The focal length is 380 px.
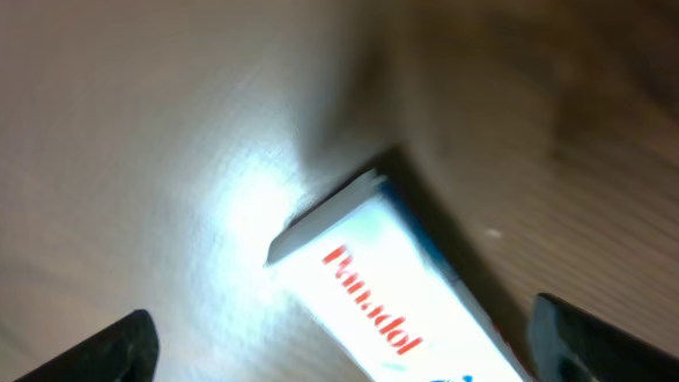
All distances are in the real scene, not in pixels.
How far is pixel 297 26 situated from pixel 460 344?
12.9 centimetres

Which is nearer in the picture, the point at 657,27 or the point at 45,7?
the point at 657,27

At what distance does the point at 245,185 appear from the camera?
0.507 feet

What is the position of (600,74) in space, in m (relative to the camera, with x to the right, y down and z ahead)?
(0.086, -0.038, 0.124)

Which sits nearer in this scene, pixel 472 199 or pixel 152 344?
pixel 152 344

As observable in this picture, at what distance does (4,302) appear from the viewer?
7.73 inches

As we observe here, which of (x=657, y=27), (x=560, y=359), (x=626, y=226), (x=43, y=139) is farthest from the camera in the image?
(x=43, y=139)

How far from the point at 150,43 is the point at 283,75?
0.05 meters

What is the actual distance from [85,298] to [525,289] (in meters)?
0.21

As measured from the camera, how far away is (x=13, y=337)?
0.20 meters

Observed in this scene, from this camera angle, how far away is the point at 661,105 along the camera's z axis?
125 millimetres

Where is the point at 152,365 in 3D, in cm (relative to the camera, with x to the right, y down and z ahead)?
(-4.8, 4.4, 9.3)

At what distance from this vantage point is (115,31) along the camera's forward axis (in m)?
0.14

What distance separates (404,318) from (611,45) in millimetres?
114

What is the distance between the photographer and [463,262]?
0.499ft

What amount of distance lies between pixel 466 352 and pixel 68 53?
0.19 metres

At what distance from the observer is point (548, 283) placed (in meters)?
0.15

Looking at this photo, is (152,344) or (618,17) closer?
(152,344)

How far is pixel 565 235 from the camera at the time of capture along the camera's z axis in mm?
143

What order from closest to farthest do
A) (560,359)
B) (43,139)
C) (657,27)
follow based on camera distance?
(560,359) < (657,27) < (43,139)

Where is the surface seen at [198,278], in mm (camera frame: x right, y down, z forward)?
(-66, 41, 173)

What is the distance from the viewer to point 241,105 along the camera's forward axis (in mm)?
144

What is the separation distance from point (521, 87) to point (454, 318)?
8.4 cm
